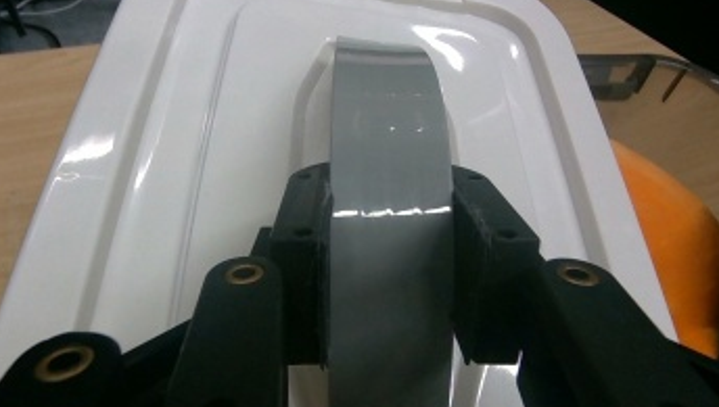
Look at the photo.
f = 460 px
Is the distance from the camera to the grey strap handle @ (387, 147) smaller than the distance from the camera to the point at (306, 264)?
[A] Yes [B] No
[B]
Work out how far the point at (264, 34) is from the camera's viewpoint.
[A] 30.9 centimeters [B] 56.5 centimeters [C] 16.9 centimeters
[C]
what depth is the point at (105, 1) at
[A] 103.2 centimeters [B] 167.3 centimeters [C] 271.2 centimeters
[B]
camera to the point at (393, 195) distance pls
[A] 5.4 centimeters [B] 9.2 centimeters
[B]
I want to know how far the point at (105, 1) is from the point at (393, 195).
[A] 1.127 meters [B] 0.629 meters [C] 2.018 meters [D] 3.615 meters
[C]
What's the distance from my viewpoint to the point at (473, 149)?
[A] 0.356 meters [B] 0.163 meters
[B]
